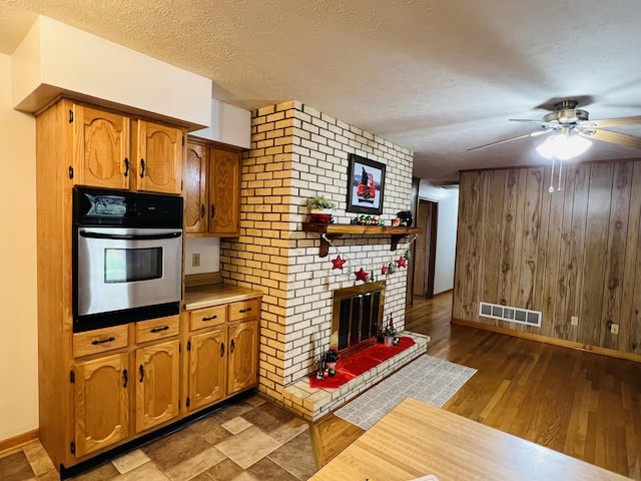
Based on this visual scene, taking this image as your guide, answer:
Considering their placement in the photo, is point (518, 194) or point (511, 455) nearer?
point (511, 455)

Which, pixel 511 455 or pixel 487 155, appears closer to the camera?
pixel 511 455

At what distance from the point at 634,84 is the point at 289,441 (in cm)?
325

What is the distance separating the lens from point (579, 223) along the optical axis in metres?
4.61

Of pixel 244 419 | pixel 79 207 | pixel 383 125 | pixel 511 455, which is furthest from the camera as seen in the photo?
pixel 383 125

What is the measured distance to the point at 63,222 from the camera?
1944mm

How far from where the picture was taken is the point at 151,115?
7.23ft

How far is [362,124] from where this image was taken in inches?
133

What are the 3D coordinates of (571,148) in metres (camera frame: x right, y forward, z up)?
(1.76, 2.45, 0.64)

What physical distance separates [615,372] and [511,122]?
3124 mm

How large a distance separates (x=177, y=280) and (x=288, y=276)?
859 mm

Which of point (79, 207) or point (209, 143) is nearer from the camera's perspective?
point (79, 207)

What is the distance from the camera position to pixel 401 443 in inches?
56.2

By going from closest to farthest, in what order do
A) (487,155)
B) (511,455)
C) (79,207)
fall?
(511,455)
(79,207)
(487,155)

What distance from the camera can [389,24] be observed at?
5.44ft

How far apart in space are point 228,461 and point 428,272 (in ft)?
19.5

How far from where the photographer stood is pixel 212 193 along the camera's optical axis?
3002 mm

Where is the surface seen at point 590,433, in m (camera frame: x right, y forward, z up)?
(2.10, 2.72, -1.50)

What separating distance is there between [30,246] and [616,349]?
6145 mm

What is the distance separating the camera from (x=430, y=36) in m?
1.75

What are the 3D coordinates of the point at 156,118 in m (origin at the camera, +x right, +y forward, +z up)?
(-1.06, 2.26, 0.79)

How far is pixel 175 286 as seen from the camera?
7.91 feet

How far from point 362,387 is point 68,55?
125 inches
